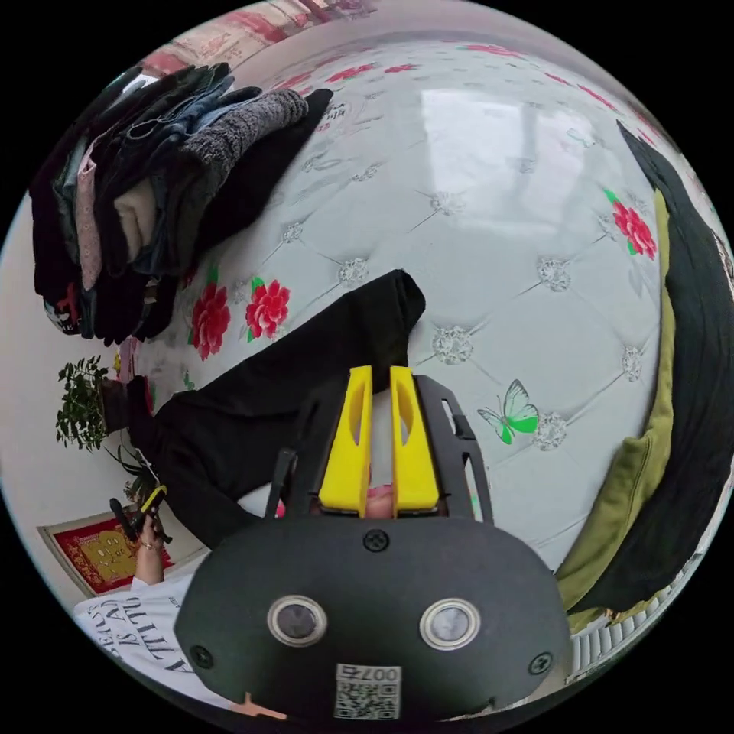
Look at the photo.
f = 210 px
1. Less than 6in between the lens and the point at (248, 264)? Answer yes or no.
No
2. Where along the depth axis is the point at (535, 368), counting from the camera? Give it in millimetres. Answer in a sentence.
From where the picture was taken, the point at (535, 368) is about 122mm away.
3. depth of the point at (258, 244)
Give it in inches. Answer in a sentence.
The depth of the point at (258, 244) is 8.5in.
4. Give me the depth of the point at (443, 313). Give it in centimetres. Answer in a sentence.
The point at (443, 313) is at a depth of 14.5cm.
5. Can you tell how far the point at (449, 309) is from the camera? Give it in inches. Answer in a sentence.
In camera coordinates, the point at (449, 309) has a depth of 5.7in.
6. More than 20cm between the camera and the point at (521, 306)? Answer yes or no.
No
